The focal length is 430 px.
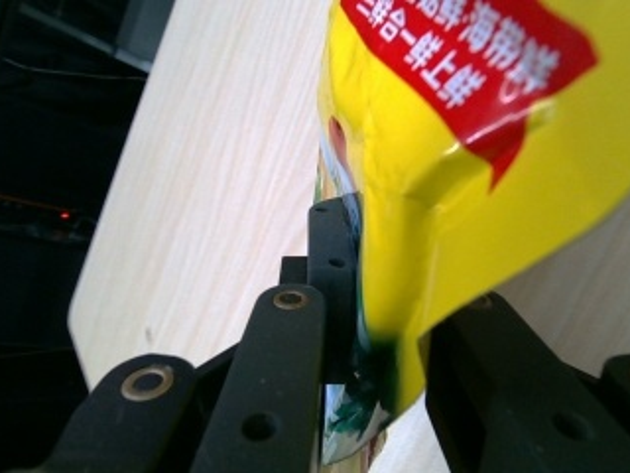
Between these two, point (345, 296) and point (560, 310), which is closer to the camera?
point (345, 296)

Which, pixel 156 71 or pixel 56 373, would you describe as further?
pixel 56 373

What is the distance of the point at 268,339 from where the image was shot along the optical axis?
68mm

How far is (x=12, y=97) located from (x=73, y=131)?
0.685ft

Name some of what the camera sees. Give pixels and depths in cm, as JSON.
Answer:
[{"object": "packet", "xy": [443, 148], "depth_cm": 5.6}]

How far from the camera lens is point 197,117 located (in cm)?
37.9

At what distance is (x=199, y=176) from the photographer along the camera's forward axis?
356mm

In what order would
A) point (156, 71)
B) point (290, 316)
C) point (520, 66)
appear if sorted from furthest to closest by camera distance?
point (156, 71)
point (290, 316)
point (520, 66)

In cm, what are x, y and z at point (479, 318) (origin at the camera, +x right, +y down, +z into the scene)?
(2.9, 1.4, 7.4)

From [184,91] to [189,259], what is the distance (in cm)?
17.3

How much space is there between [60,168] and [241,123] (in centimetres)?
167.7

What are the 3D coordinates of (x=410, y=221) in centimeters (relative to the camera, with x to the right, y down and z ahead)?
(1.4, -0.2, 6.2)

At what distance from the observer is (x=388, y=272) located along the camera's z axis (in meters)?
0.067

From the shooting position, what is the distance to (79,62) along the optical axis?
1657 mm

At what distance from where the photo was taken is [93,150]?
5.564 feet

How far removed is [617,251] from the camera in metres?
0.137

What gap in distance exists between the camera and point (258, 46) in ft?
1.071

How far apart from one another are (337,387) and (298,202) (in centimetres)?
18.3
